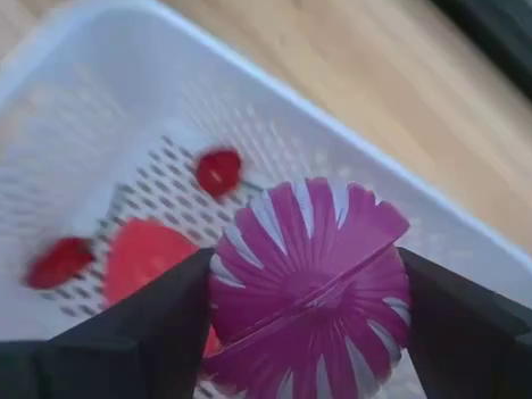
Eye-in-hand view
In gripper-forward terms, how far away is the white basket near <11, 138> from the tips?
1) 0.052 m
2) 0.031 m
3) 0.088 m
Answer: 2
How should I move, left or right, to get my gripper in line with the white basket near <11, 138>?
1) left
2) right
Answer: 1
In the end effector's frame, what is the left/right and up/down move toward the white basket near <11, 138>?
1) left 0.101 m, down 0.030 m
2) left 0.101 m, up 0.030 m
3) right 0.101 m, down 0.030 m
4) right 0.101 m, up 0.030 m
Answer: 2
